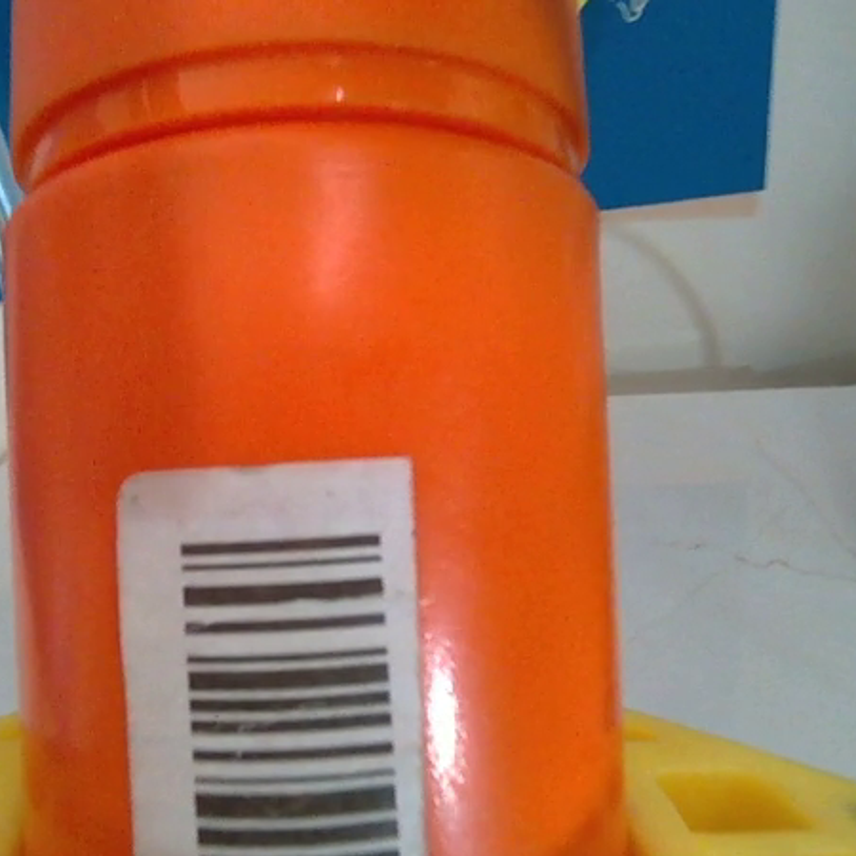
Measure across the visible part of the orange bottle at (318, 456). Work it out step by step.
Actual size ~ 5.1 cm
Opposite edges: (12, 467), (607, 446)
Size in the image = sqrt((607 - 12)**2 + (467 - 446)**2) = 595 px
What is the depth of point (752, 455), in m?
0.467
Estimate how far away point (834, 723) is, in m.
0.302
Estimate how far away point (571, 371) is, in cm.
6.1
